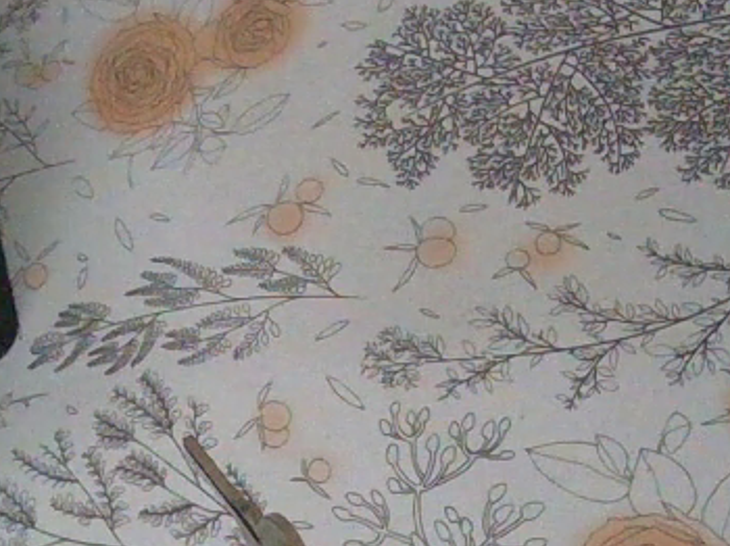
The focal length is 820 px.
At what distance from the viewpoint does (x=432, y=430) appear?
22.3 centimetres

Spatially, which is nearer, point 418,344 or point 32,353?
point 418,344

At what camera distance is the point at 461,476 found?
219mm

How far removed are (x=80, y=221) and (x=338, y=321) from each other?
9.8cm

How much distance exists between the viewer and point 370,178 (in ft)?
0.809

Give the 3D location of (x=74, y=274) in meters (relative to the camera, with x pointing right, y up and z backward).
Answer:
(-0.097, 0.000, -0.263)

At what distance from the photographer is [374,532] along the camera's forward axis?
0.721ft

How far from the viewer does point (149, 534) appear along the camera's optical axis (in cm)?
23.4

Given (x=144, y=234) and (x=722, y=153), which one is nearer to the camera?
(x=722, y=153)

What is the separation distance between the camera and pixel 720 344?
21.3cm

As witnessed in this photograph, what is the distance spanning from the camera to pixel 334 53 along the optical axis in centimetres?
26.0

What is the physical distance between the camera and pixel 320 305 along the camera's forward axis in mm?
240

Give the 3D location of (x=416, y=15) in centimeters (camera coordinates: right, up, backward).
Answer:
(1.5, 7.9, -25.7)

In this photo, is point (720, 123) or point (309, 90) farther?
point (309, 90)

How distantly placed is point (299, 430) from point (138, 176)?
102 mm

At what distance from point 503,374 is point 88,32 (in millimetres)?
188

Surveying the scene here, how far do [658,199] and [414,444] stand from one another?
0.093 metres
